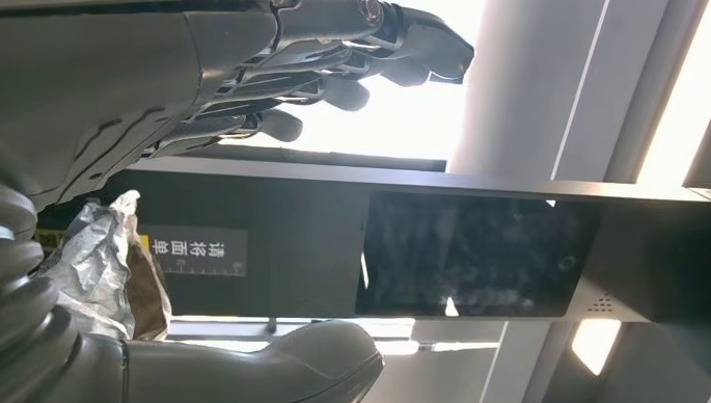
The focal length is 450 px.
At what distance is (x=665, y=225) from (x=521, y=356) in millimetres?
1385

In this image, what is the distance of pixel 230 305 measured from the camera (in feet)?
1.24

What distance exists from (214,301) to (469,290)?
0.22 m

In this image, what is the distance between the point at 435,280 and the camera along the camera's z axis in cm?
38.1

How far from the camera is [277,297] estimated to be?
37.8 cm

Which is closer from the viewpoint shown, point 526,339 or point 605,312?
point 605,312

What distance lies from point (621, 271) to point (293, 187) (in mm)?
282

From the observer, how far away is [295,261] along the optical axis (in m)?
0.36

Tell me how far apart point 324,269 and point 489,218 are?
0.456 ft

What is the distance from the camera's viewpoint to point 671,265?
0.37m

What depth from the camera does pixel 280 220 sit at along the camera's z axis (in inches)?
13.73

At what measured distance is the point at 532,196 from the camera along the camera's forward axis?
0.35 meters

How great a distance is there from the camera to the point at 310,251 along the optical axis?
0.36 metres

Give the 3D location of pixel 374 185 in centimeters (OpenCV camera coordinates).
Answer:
(1.4, -1.2, 34.3)

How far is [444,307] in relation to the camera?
0.39m

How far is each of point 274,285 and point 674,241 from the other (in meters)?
0.33

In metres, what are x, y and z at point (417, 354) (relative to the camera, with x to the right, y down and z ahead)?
(0.227, 0.562, 1.639)

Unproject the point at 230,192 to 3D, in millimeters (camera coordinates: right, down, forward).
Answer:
(-94, -7, 336)

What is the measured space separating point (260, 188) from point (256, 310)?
114 mm

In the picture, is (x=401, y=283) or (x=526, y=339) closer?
(x=401, y=283)

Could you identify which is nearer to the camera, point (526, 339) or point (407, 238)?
point (407, 238)
